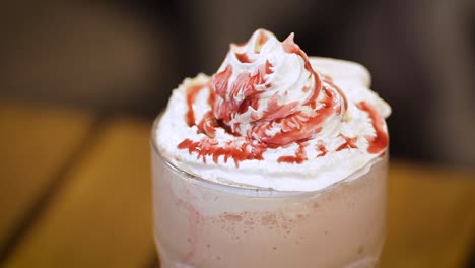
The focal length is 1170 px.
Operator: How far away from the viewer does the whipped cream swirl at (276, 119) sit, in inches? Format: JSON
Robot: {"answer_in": 16}
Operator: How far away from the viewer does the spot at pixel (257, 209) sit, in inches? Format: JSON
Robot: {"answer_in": 16}
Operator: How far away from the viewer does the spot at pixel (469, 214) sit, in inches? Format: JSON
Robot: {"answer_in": 22}
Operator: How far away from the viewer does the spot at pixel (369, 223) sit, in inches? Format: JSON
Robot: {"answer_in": 17}
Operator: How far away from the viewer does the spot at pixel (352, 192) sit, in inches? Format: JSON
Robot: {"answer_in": 16}
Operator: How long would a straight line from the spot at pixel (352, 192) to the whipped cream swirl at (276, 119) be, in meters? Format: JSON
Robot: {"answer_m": 0.04}
